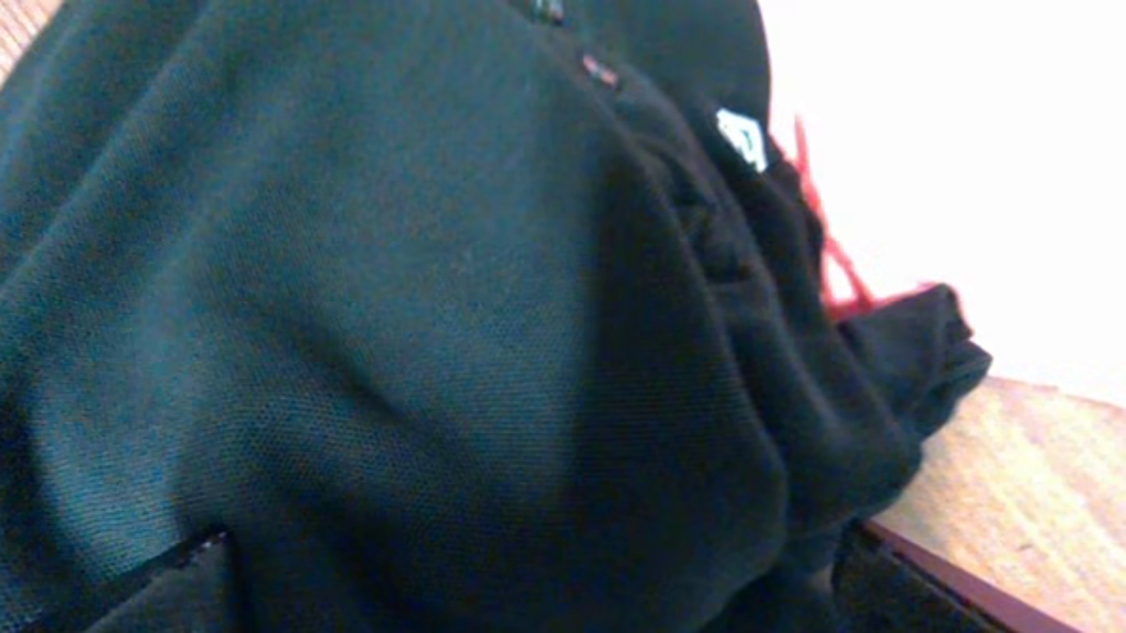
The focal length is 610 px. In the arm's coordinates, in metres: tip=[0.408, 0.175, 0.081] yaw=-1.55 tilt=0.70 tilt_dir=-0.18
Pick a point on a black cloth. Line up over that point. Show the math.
Black cloth: pixel (369, 266)
Where the gripper would land: (513, 549)
Gap right in the picture ≈ -0.027 m
Gap up in the picture ≈ 0.049 m
Picture right, in the arm's axes = (cos(yaw), sin(yaw)) = (cos(-1.55), sin(-1.55)) = (0.021, -1.000)
Picture up, in the arm's axes = (-sin(yaw), cos(yaw)) = (1.000, 0.021)
Move = gap right × picture right + gap up × picture up = -0.027 × (0.021, -1.000) + 0.049 × (1.000, 0.021) = (0.048, 0.028) m
Target = tip + move = (0.408, 0.175) + (0.048, 0.028) = (0.456, 0.203) m
Length of the move = √(0.048² + 0.028²) = 0.056 m
Already lined up (within 0.02 m)? 0.056 ≥ 0.02, so no
